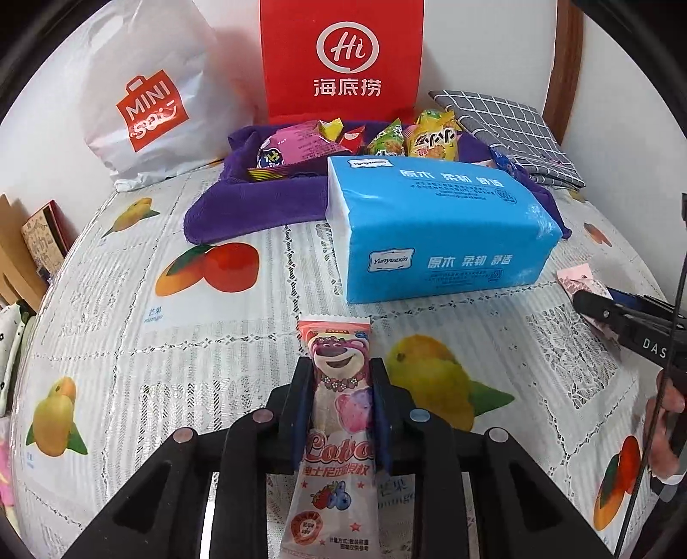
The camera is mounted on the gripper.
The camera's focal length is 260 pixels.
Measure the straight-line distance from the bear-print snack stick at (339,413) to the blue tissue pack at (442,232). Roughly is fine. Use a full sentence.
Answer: The estimated distance from the blue tissue pack at (442,232) to the bear-print snack stick at (339,413) is 4 in.
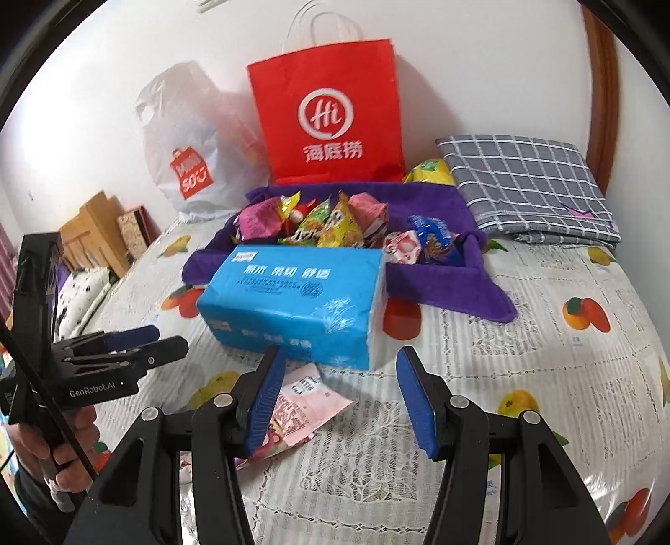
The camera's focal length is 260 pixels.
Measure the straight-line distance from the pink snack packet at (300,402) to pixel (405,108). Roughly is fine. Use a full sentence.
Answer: The estimated distance from pixel (405,108) to the pink snack packet at (300,402) is 19 in.
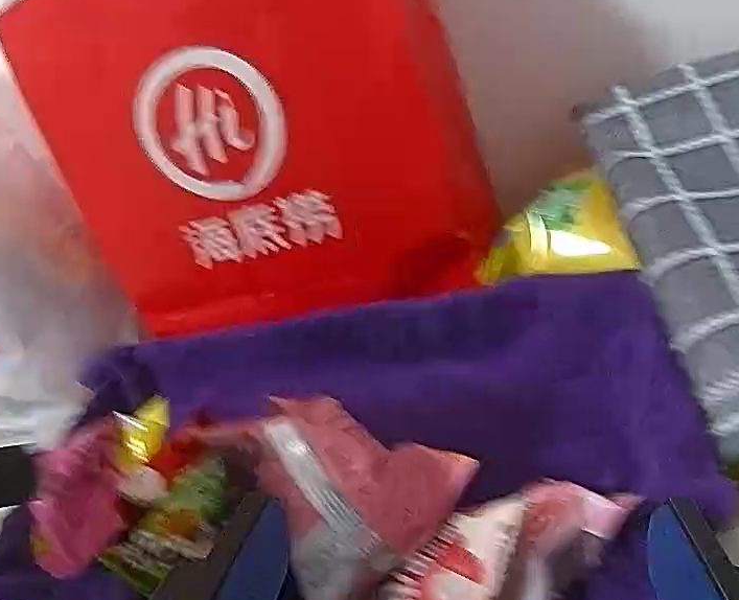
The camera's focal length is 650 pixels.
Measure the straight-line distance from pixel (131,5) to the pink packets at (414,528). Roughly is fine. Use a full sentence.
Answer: The estimated distance from the pink packets at (414,528) to pixel (131,5) is 11 in.
